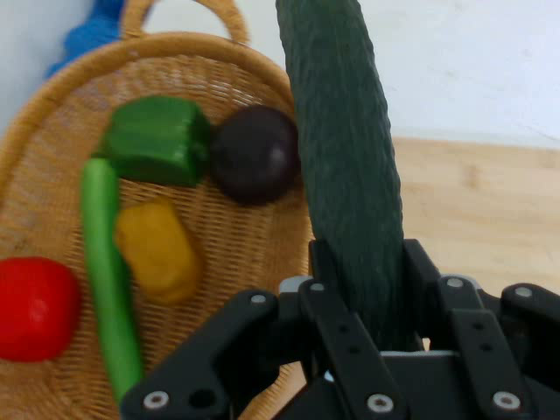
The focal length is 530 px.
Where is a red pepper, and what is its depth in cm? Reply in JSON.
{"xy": [39, 290], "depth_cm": 38.0}
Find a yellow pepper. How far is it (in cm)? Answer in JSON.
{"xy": [162, 254], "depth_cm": 39.7}
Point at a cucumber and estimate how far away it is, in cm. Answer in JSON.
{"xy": [346, 153], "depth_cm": 18.5}
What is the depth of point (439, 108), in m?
0.499
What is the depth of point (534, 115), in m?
0.487
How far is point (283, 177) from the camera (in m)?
0.413
